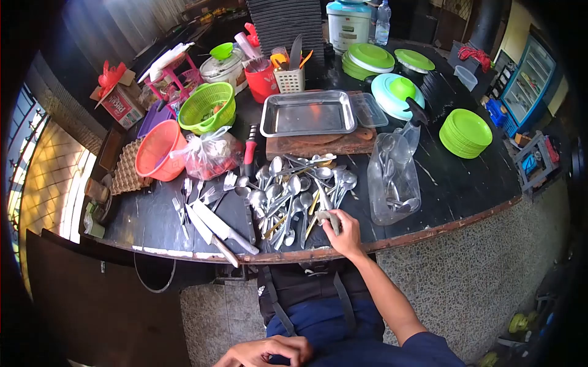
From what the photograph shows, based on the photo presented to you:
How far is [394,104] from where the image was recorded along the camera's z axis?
1.973ft

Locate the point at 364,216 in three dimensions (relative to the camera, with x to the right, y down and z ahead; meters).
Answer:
(0.196, 0.097, 0.508)

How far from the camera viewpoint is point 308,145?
1.905 feet

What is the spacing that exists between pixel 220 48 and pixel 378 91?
2.382ft

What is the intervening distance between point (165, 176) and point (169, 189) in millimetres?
69

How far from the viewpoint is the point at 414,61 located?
0.633 meters

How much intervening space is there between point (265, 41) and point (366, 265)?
0.826m

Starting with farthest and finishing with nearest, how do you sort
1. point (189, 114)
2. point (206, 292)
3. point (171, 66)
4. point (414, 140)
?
1. point (206, 292)
2. point (189, 114)
3. point (171, 66)
4. point (414, 140)

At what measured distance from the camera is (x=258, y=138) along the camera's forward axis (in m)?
0.620

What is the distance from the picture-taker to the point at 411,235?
46.5cm

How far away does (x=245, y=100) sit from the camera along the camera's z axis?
84.2cm

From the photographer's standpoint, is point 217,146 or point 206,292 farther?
point 206,292

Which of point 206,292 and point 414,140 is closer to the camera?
point 414,140

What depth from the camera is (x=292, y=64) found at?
1.906ft

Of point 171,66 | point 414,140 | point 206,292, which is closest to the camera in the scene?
point 414,140

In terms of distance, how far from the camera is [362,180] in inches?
21.54

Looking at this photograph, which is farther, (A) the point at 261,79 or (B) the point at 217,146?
(A) the point at 261,79

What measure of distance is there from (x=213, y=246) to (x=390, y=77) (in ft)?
2.904

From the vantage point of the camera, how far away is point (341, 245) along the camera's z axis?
0.436 metres

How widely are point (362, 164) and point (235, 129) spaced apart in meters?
0.627

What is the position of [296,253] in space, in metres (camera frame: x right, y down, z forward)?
(0.001, 0.197, 0.492)

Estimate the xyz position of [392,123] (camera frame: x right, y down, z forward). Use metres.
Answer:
(0.374, -0.225, 0.630)

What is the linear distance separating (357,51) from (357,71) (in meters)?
0.102
